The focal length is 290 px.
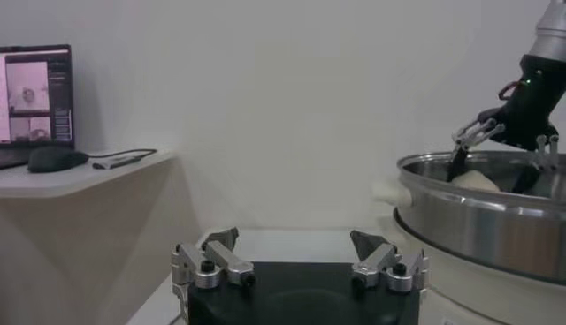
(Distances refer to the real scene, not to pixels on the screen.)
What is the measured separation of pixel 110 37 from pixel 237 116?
365 mm

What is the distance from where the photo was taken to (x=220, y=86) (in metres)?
0.686

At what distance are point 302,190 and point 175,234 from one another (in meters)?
0.362

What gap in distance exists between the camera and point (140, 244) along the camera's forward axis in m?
0.792

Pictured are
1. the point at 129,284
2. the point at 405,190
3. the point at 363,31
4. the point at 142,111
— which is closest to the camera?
the point at 405,190

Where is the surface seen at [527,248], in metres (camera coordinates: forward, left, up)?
(0.247, -0.209, -0.073)

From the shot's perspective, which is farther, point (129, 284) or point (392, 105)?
point (129, 284)

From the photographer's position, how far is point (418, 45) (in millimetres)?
624

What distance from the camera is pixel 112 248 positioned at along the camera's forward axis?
80.5cm

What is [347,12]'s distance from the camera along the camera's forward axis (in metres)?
0.628

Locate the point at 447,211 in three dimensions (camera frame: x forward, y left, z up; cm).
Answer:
(29.1, -16.5, -4.8)

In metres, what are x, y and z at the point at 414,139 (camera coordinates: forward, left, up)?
(0.657, -0.294, 0.054)

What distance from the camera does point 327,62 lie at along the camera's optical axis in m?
0.650

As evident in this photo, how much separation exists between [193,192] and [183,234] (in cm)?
12.4

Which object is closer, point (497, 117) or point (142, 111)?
point (497, 117)

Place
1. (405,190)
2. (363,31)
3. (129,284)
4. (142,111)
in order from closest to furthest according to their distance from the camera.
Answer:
(405,190) < (363,31) < (142,111) < (129,284)

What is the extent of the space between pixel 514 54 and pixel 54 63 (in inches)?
40.25

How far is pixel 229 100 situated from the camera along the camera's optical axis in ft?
2.261

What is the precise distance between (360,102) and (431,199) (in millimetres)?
392

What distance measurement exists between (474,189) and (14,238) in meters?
1.132

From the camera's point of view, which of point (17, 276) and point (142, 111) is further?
point (17, 276)

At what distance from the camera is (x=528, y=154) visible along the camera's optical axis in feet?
1.443

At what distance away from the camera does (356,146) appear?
67.5 cm
